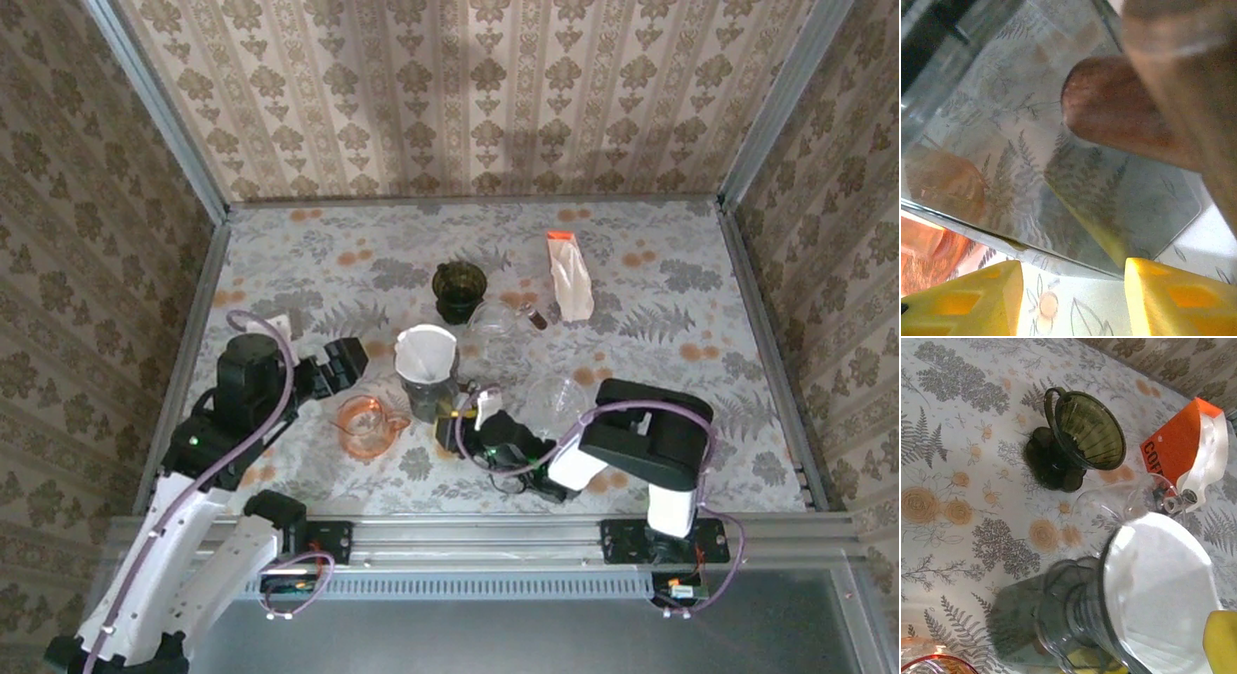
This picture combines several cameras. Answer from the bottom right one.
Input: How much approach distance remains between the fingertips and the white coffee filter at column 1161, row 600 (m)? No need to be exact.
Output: 0.09 m
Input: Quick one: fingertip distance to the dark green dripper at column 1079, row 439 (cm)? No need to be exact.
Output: 37 cm
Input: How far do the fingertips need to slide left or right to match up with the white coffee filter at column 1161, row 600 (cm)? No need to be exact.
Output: right by 7 cm
